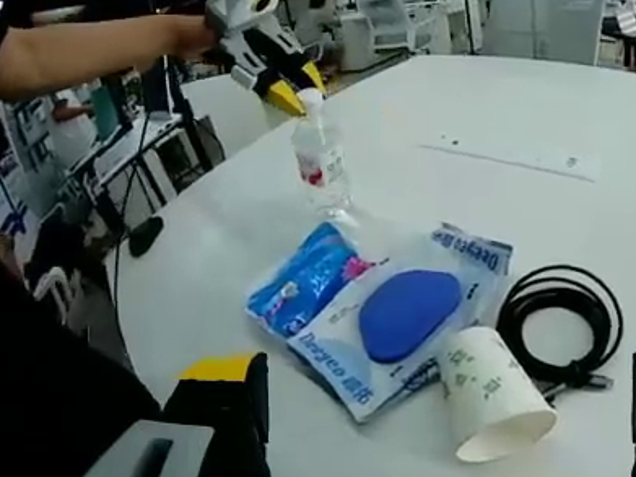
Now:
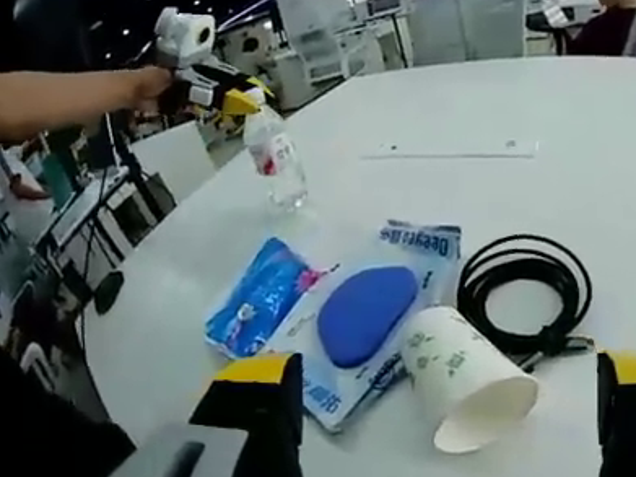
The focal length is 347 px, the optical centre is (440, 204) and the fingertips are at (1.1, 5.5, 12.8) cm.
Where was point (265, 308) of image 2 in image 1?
[309, 289]
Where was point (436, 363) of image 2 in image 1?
[473, 384]
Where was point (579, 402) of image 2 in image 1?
[592, 434]
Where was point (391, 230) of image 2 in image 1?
[444, 233]
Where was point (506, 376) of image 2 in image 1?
[533, 409]
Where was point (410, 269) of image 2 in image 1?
[457, 277]
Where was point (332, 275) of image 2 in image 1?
[380, 269]
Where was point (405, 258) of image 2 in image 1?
[454, 265]
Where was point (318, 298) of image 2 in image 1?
[363, 290]
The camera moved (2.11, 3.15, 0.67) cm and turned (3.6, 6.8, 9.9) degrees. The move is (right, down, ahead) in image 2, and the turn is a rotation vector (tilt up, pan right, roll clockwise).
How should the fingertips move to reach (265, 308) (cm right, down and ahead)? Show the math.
In image 1: (309, 289)
Lens distortion: too large to triangulate
Depth by eye ≈ 30.3 cm
Right of the camera ≈ -17.4 cm
Down from the camera ≈ 10.4 cm
Offset = (right, down, depth) - fingertips = (-17.4, 10.4, 30.3) - (1.1, 5.5, 12.8) = (-18.5, 4.9, 17.5) cm
Between the fingers? no
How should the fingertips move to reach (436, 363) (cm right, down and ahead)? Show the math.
In image 1: (473, 384)
Lens distortion: too large to triangulate
Depth by eye ≈ 18.9 cm
Right of the camera ≈ -0.2 cm
Down from the camera ≈ 9.4 cm
Offset = (right, down, depth) - fingertips = (-0.2, 9.4, 18.9) - (1.1, 5.5, 12.8) = (-1.3, 3.9, 6.1) cm
Between the fingers? no
